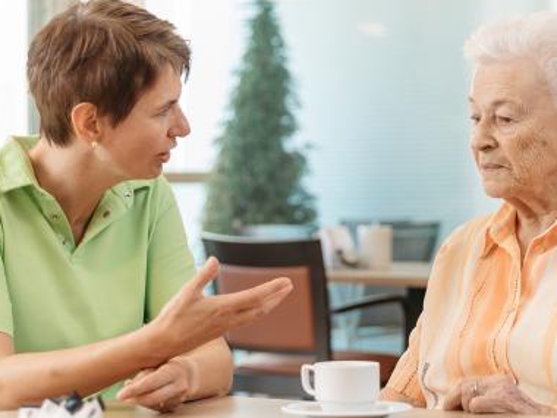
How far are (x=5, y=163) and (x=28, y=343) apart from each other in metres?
0.26

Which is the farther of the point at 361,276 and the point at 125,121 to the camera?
the point at 361,276

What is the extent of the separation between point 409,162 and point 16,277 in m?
5.56

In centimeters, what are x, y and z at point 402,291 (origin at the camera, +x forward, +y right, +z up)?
(692, 50, -33)

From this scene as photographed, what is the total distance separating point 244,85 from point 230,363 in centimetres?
501

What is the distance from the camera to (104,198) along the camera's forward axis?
2.45m

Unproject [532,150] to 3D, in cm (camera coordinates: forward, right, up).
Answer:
(240, 36, 8)

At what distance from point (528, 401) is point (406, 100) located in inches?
226

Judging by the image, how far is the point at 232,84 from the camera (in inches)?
287

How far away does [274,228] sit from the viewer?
24.3ft

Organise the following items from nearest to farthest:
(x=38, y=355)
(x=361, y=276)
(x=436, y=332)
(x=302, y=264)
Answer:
1. (x=38, y=355)
2. (x=436, y=332)
3. (x=302, y=264)
4. (x=361, y=276)

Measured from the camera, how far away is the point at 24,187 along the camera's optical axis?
2.35 metres

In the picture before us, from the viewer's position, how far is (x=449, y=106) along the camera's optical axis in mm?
7767

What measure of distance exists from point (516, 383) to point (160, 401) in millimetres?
472

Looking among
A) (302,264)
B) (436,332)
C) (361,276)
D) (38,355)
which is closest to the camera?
(38,355)

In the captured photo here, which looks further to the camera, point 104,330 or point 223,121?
point 223,121

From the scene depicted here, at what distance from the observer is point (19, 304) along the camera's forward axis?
2323mm

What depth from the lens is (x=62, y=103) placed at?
238 centimetres

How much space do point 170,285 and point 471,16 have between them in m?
5.40

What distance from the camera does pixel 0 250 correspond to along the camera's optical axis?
2315 mm

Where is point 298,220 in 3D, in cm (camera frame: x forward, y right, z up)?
(761, 9, -5)

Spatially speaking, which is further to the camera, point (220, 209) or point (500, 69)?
point (220, 209)

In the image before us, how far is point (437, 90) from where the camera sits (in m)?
7.78
